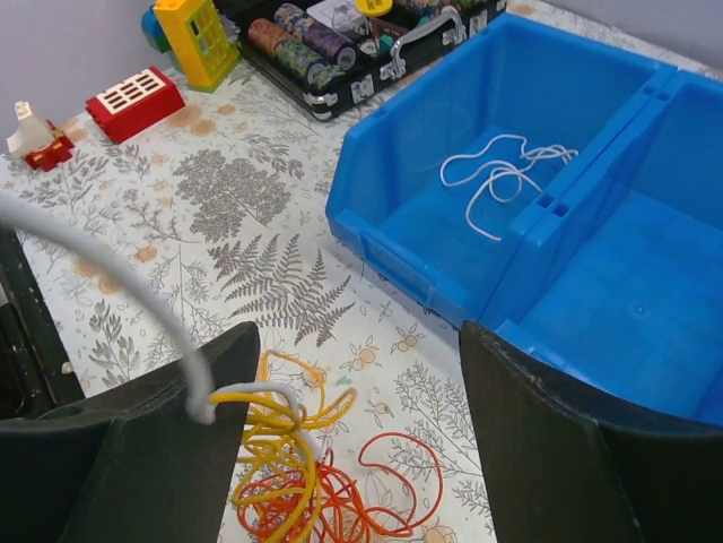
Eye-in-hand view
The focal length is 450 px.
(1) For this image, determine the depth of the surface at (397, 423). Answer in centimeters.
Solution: 32.0 centimeters
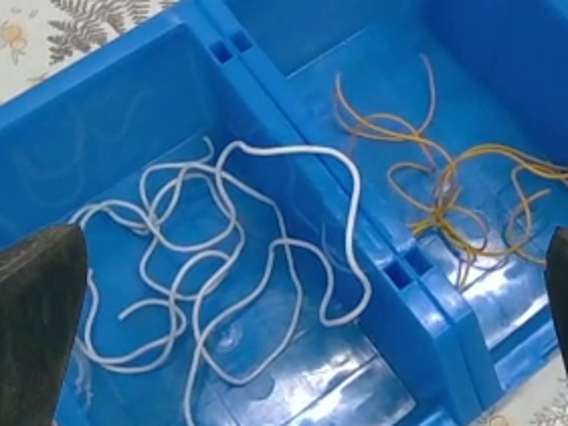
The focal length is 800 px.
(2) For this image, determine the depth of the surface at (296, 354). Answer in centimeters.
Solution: 43.1 centimeters
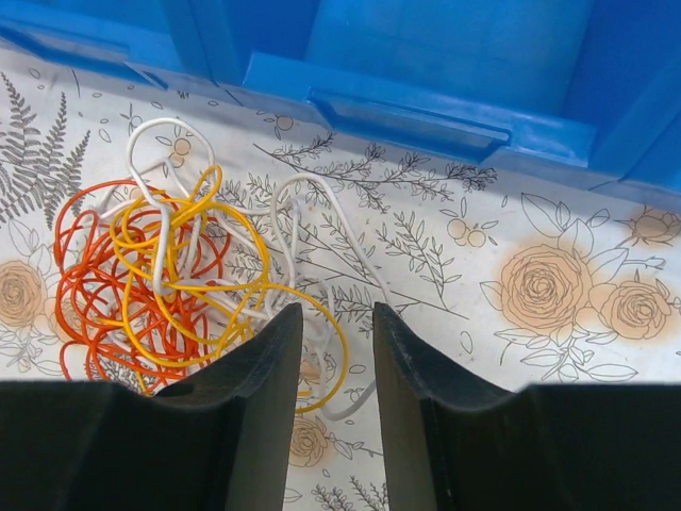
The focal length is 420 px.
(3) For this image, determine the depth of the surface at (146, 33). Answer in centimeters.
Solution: 16.6 centimeters
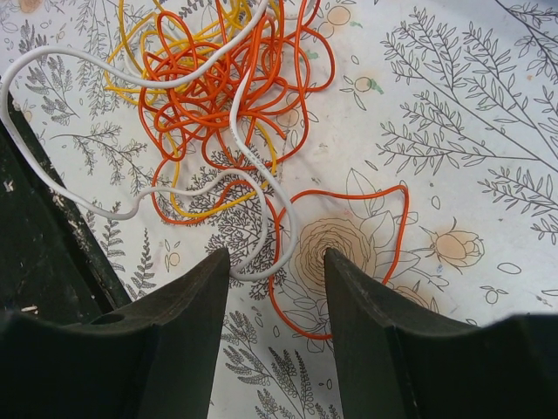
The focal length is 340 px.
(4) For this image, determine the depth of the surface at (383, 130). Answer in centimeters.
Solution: 16.7 centimeters
